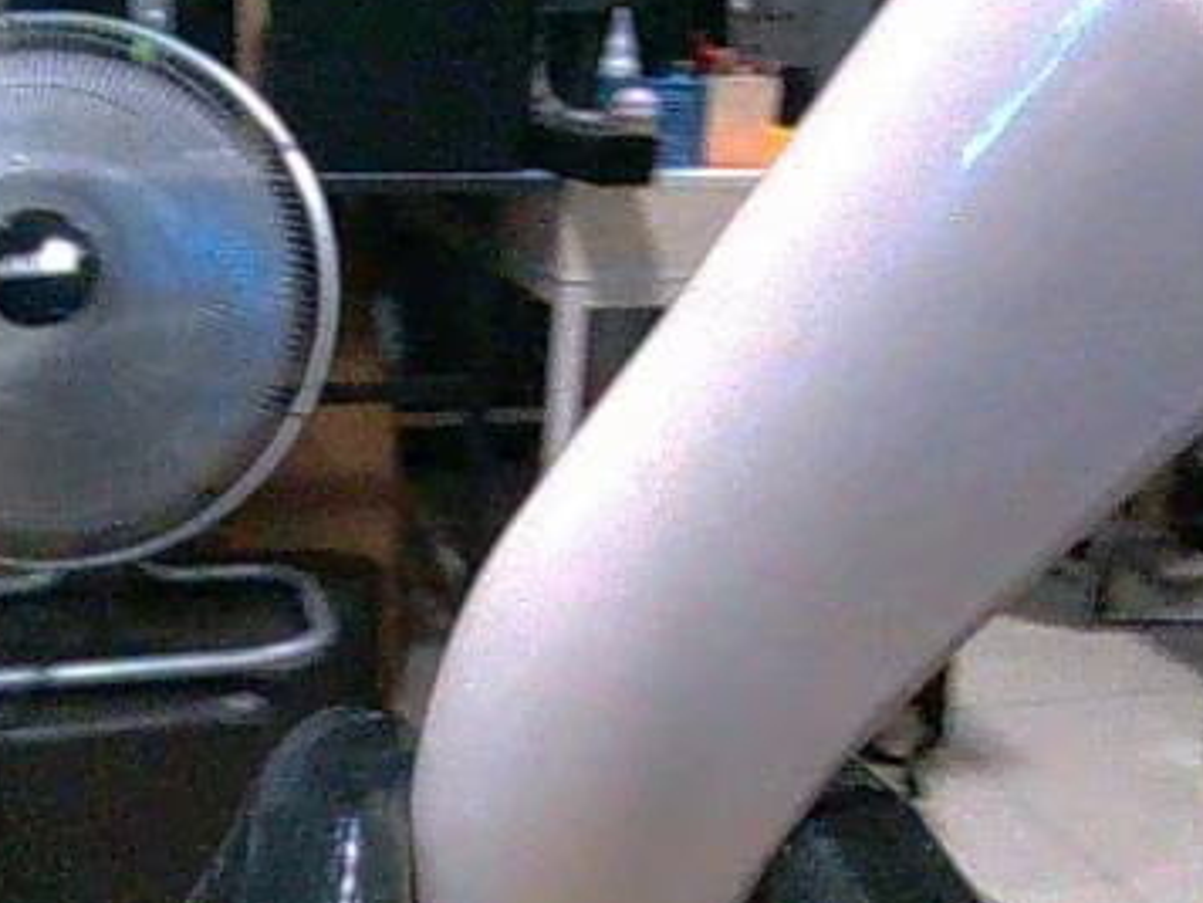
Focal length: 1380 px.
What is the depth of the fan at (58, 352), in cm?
103.2
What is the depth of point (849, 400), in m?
0.065
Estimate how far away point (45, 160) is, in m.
1.019
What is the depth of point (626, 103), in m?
1.270
